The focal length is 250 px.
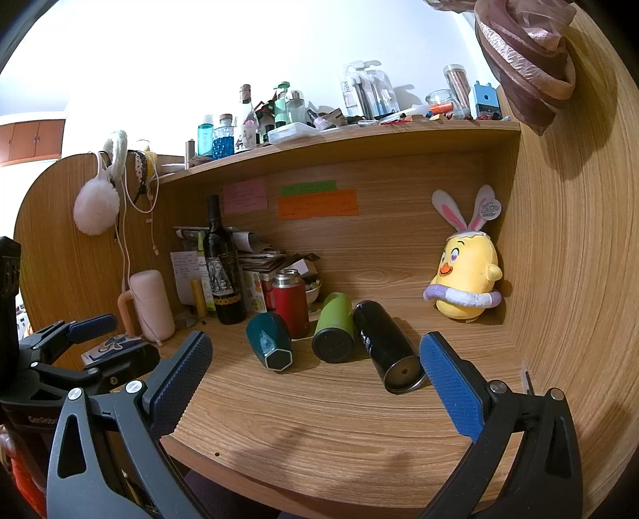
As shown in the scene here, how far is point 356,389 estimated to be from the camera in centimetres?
30.7

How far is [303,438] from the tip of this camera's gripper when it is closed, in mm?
190

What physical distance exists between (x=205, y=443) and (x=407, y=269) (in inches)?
21.56

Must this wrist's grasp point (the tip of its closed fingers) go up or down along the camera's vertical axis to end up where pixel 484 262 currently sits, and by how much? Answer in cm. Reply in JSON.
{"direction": "up", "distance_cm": 4.1}

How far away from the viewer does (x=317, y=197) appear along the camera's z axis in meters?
0.601

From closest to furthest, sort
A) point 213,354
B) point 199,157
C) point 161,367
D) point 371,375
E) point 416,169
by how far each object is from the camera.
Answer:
point 161,367
point 371,375
point 213,354
point 199,157
point 416,169

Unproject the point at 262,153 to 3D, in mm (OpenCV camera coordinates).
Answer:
(-89, -190, 384)

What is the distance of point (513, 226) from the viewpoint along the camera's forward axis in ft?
1.092

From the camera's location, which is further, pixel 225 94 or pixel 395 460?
pixel 225 94

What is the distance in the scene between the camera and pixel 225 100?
62.2 centimetres

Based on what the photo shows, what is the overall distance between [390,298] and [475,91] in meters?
0.512

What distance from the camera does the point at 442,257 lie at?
1.538 feet

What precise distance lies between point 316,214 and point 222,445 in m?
0.535

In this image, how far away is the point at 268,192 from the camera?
2.094 ft

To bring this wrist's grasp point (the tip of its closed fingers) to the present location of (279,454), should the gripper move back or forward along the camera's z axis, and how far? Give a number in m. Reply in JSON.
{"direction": "forward", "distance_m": 0.077}

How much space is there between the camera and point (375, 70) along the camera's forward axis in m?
0.430

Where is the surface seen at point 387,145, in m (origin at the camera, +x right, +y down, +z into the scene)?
(0.131, -0.215, 0.394)

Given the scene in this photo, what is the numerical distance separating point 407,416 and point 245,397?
0.221m

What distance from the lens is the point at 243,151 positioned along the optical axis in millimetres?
429

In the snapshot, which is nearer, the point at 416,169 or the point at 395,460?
the point at 395,460

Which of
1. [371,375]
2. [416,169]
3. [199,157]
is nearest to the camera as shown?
[371,375]

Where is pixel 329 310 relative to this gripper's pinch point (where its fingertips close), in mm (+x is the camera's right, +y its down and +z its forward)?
(25, 45, 304)

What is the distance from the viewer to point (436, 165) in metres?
0.485

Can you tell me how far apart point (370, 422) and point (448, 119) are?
440 millimetres

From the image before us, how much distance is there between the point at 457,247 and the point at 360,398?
328 millimetres

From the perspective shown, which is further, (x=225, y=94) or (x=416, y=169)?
(x=225, y=94)

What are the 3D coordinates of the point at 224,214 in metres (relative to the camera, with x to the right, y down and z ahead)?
(-0.275, -0.154, 0.701)
